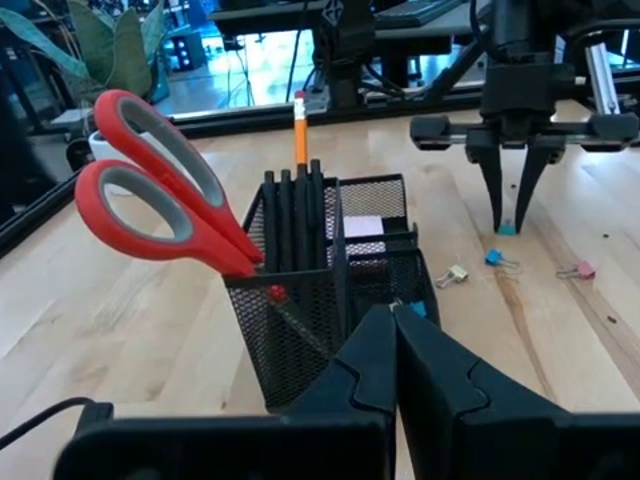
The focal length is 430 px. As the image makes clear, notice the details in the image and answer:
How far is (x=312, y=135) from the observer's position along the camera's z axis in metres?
0.684

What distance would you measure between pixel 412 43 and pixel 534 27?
0.767 m

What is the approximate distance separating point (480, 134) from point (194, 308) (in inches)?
11.23

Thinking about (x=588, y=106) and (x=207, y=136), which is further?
(x=207, y=136)

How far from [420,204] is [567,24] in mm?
200

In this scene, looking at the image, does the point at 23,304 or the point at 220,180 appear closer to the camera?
the point at 23,304

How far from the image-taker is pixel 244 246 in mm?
224

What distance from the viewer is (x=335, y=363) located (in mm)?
74

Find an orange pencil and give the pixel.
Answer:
(299,127)

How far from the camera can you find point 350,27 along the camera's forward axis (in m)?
0.643

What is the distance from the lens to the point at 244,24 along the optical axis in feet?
4.174

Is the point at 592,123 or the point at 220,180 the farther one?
the point at 220,180

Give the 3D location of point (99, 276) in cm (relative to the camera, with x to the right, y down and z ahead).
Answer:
(-21.0, 3.5, 42.6)

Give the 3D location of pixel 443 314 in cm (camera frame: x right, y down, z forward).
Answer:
(9.0, 5.4, 30.8)

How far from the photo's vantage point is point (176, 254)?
0.179 metres

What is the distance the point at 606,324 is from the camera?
0.899 ft

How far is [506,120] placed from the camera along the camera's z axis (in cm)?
34.5

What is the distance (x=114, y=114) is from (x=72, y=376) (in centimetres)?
22.7
